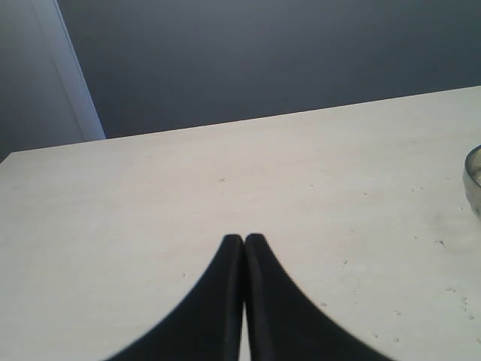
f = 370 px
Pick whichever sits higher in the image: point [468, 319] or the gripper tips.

the gripper tips

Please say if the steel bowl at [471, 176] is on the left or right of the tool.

right

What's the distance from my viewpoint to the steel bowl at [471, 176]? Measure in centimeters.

36.4 centimetres

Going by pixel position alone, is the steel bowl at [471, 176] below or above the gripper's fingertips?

above

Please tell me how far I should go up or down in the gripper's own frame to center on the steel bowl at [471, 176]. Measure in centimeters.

6.7 centimetres down

